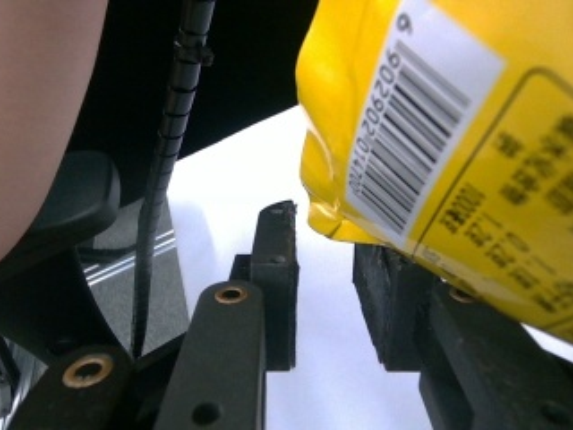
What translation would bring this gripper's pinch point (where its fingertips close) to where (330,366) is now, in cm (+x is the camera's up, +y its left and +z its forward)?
(-8.0, -1.4, 11.0)

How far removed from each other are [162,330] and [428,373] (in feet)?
3.547

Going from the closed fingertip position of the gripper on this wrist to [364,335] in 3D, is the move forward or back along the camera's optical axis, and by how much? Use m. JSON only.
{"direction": "forward", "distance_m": 0.114}

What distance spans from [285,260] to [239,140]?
31.2 centimetres

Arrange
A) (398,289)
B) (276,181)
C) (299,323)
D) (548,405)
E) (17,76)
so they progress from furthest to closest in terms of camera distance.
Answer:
(276,181) > (299,323) > (17,76) > (398,289) > (548,405)

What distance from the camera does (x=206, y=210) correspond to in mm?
333

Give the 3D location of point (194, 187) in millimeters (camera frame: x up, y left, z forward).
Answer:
(25, 84, 356)

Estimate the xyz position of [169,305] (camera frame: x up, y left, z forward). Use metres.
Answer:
(-0.254, 0.328, 1.098)

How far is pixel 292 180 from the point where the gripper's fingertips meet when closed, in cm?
21.7

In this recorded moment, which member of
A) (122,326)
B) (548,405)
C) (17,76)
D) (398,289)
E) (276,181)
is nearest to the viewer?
(548,405)

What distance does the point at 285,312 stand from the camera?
0.269ft

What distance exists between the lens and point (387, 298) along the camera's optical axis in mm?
82

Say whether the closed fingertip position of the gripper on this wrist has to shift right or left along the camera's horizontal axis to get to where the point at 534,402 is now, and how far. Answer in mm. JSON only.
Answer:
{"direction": "right", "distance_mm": 20}

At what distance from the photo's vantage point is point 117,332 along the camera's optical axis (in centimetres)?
107.0

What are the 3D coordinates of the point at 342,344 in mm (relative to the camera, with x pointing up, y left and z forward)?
(-76, -33, 227)

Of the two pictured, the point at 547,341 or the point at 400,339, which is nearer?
the point at 400,339

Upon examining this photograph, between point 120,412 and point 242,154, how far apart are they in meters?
0.323

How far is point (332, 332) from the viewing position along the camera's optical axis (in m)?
0.234

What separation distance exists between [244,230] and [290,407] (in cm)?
13.7

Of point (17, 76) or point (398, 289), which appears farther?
point (17, 76)

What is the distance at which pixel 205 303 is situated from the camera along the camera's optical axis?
0.227ft

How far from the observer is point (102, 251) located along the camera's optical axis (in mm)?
1247

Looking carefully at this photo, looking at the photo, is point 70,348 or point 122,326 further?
point 122,326

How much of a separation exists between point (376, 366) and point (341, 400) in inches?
1.05

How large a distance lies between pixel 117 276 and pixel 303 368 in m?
1.118

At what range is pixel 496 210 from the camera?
0.179 ft

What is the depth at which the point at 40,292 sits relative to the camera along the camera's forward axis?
295mm
